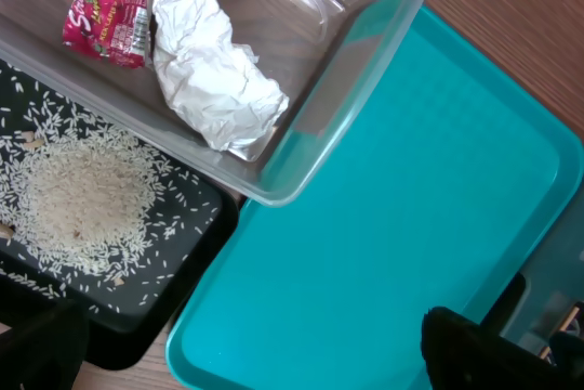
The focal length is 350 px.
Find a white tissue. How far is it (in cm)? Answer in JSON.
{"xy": [229, 102], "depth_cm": 25.7}
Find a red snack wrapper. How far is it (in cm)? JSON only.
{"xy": [107, 23], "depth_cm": 25.6}
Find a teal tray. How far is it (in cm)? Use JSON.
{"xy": [422, 216], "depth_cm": 36.2}
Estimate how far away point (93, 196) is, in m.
0.297
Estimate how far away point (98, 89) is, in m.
0.254
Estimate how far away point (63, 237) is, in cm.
30.1
